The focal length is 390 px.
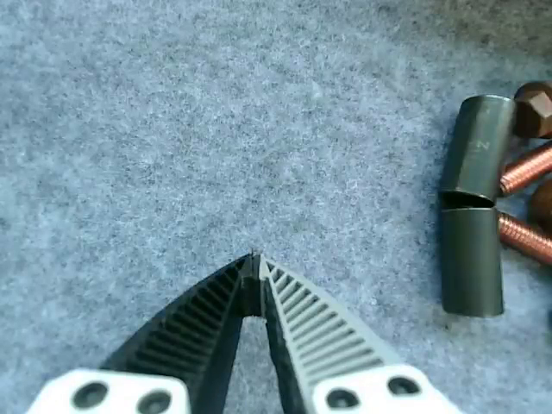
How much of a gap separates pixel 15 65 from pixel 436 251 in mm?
157

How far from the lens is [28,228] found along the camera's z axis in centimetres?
13.0

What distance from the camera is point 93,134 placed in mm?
133

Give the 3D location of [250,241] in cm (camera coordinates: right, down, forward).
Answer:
(-0.9, 1.2, 13.2)

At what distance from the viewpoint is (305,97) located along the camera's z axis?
0.444ft

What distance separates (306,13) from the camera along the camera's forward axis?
0.138m

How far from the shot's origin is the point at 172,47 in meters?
0.135

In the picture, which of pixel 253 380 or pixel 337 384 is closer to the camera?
pixel 337 384

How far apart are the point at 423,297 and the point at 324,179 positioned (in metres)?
0.052

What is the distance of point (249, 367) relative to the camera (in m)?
0.129

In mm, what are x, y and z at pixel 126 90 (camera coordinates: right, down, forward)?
(-51, -40, 134)

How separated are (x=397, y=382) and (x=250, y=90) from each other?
101 millimetres

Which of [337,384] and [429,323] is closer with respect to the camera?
[337,384]

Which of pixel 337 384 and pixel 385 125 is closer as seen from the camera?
pixel 337 384

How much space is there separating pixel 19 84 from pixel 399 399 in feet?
0.484

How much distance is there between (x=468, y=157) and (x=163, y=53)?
10.6cm

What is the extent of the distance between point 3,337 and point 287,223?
0.329 ft

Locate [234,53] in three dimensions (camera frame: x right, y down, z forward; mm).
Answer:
(-15, -54, 136)

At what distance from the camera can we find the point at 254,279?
115mm

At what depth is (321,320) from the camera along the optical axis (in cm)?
9.3

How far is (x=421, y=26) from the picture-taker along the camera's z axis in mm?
138
